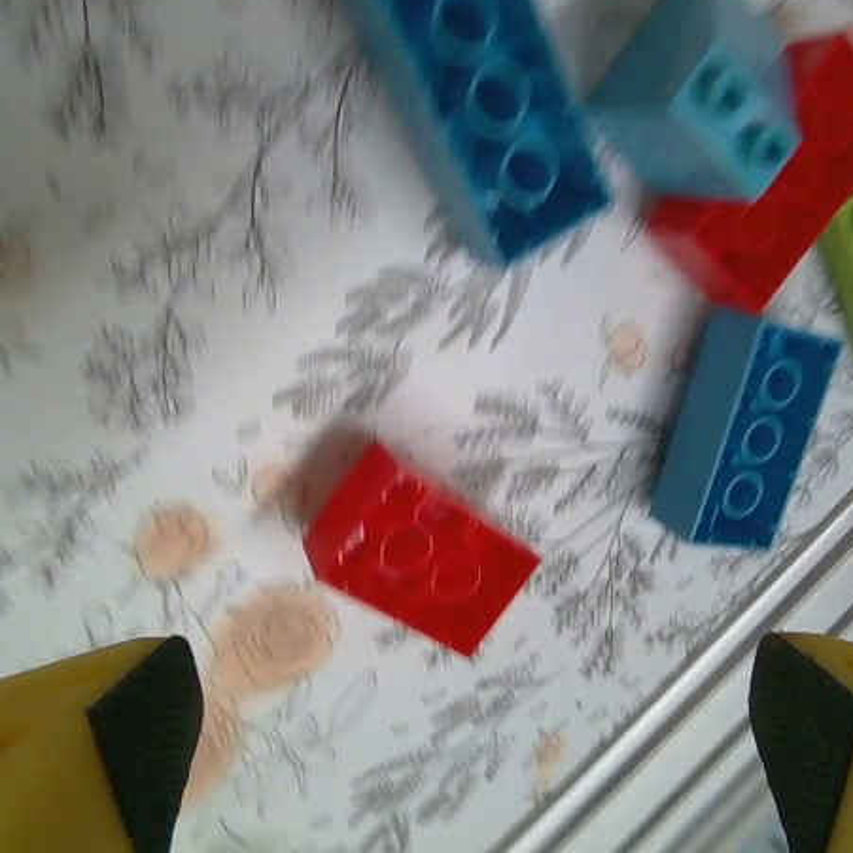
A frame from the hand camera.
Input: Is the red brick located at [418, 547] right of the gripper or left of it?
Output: Left.
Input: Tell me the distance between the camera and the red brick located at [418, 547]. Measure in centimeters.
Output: 17.1cm.
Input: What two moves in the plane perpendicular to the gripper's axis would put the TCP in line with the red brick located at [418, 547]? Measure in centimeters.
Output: Left: 1.2cm, down: 3.3cm.
